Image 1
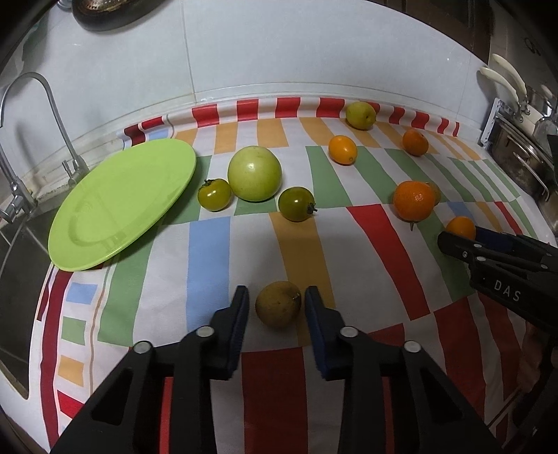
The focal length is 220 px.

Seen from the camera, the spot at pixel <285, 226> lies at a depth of 172 mm.
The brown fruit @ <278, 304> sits 109 mm from the camera.
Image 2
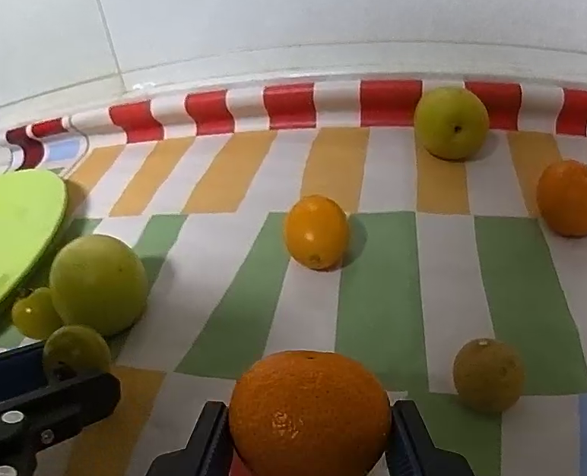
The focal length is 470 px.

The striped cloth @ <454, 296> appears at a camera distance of 204 mm.
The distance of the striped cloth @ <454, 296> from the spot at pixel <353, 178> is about 114 mm.
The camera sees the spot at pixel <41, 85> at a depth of 397 mm.
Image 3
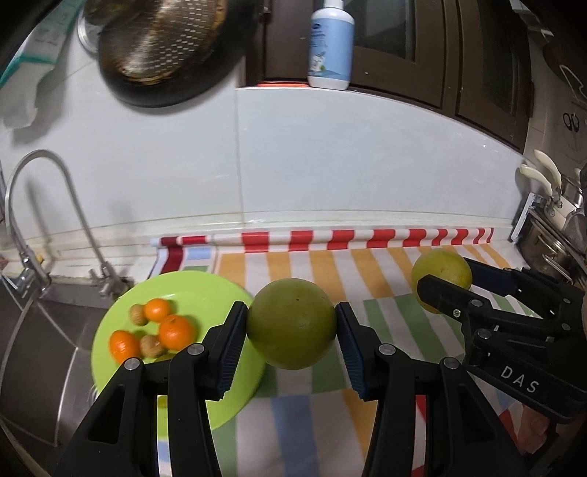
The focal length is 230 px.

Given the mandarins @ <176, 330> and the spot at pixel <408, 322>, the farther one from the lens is the spot at pixel <408, 322>.
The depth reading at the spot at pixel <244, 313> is 107 mm.
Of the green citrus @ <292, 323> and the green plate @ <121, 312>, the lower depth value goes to the green citrus.
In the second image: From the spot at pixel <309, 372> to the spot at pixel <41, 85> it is 427 mm.
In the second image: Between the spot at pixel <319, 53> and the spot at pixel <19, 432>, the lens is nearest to the spot at pixel <19, 432>.
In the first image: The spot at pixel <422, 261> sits 147 mm from the camera.
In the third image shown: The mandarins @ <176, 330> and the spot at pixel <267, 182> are 229 mm apart.
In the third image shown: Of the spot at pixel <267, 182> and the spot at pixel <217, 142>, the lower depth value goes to the spot at pixel <217, 142>.
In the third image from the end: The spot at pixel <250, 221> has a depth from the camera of 176 mm.
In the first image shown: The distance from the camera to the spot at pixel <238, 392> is 97 mm.
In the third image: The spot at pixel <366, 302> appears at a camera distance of 284 mm.
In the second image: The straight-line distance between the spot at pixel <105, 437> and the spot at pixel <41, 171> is 254 mm.
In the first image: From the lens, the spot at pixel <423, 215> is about 156 mm away.
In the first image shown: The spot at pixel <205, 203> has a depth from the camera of 173 mm.
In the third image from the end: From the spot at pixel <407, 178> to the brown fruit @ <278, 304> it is 217 mm.
